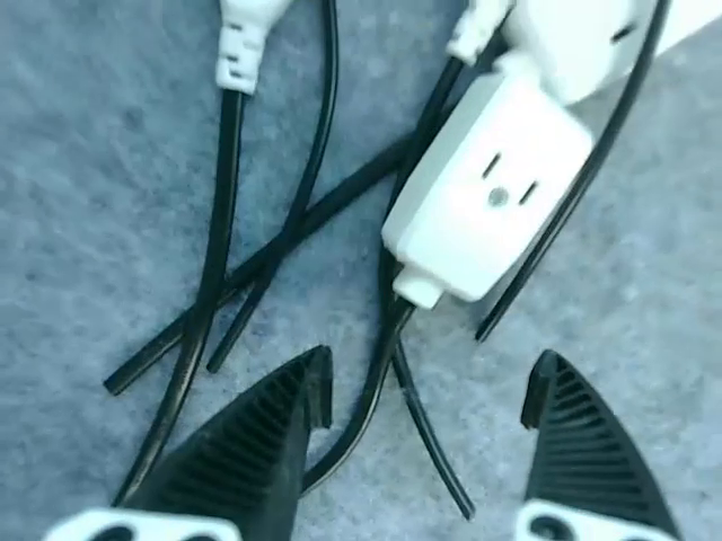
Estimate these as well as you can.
1. What is the distance between the camera and the surface at (15, 393)?
A. 79 millimetres
B. 134 millimetres
B
2. What distance is the plug at (243, 41) from the camera at?
A. 170 millimetres
B. 120 millimetres
C. 60 millimetres
D. 85 millimetres
B
3. Would you say the surface at (237, 431) or the surface at (566, 72) is farther from the camera?
A. the surface at (237, 431)
B. the surface at (566, 72)
B
4. Depth reading at the surface at (19, 469)?
A. 62 millimetres
B. 137 millimetres
C. 28 millimetres
D. 13 millimetres
B
